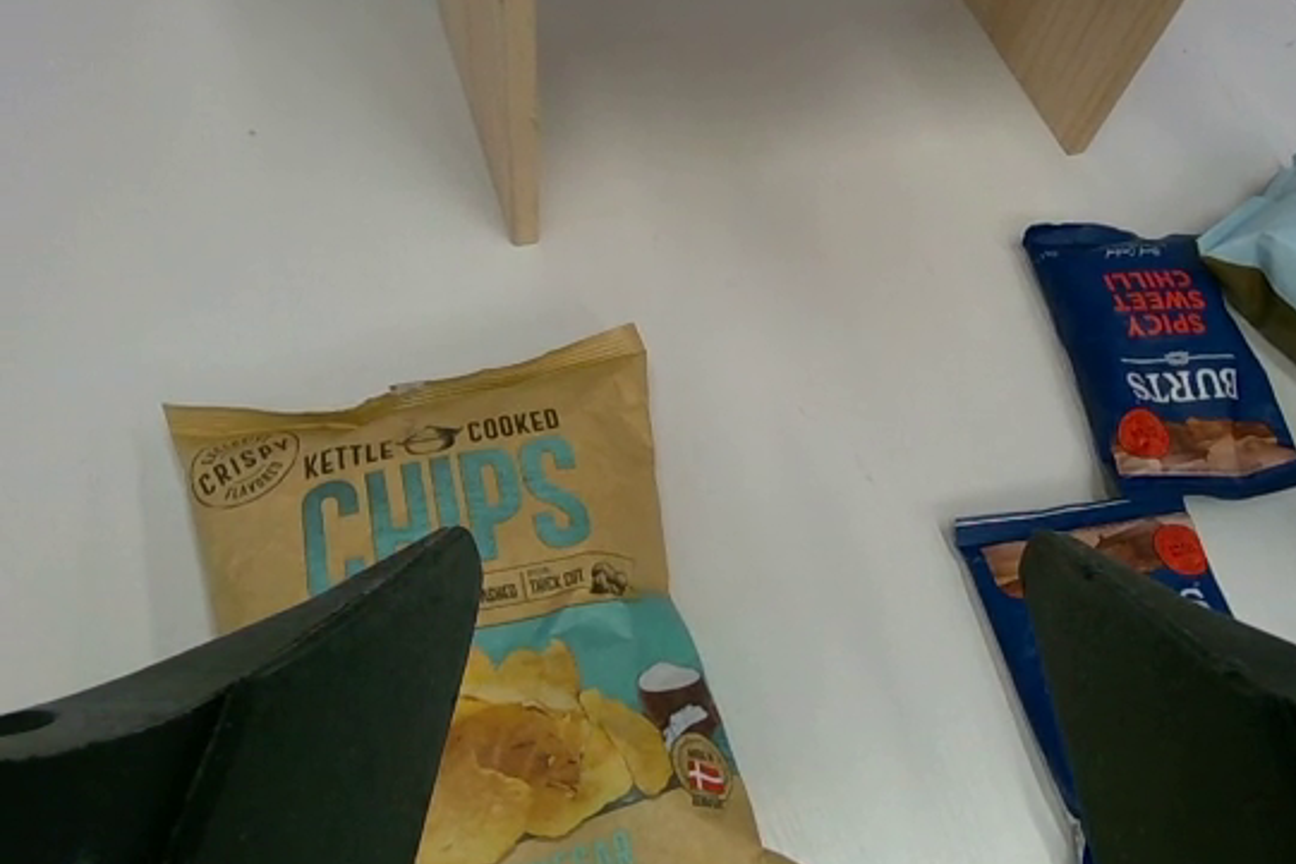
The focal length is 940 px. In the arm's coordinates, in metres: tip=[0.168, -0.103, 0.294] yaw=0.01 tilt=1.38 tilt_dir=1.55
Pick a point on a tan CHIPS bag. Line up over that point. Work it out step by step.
Tan CHIPS bag: pixel (588, 843)
Spot straight below the gripper: (649, 781)
Error right in the image ≈ -0.019 m
Error up in the image ≈ -0.022 m
Image right, in the arm's axes = (cos(yaw), sin(yaw)) = (cos(0.01), sin(0.01)) = (1.000, 0.010)
Image up, in the arm's axes = (-sin(yaw), cos(yaw)) = (-0.010, 1.000)
Move = error right · image right + error up · image up = -0.019 · (1.000, 0.010) + (-0.022) · (-0.010, 1.000) = (-0.019, -0.022) m
New position = tip + move = (0.168, -0.103) + (-0.019, -0.022) = (0.149, -0.125) m
Distance to move = √((-0.019)² + (-0.022)²) = 0.029 m
Lined up to begin with (within 0.02 m)? 0.029 ≥ 0.02, so no
